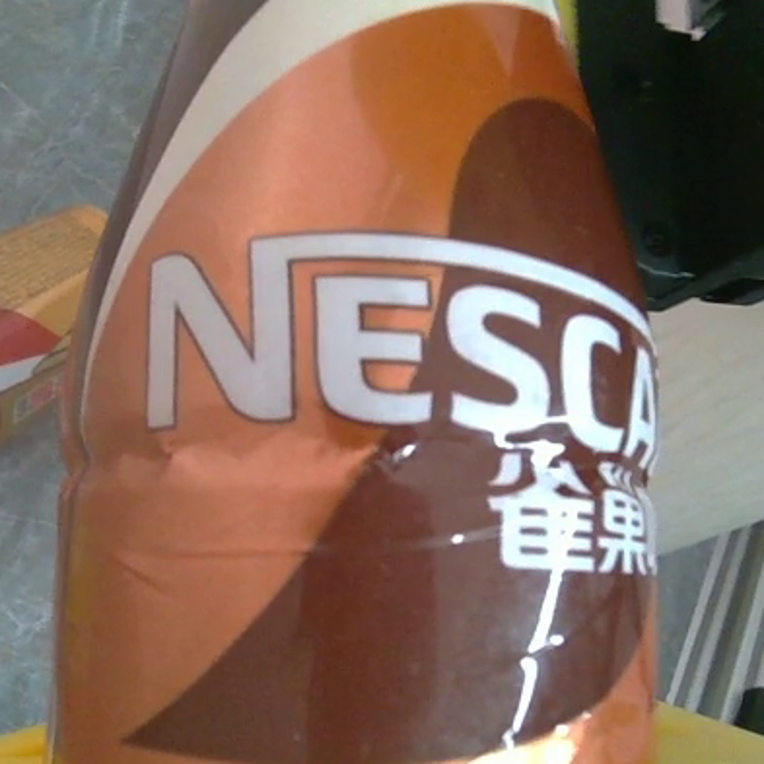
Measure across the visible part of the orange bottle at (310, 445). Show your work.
Physical size: about 4.6 cm
Endpoints: (66, 443), (655, 448)
Apparent size = sqrt((655 - 66)^2 + (448 - 443)^2) = 589 px
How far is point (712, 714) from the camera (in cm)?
45.3
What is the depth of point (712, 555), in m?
0.53
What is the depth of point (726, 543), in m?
0.54
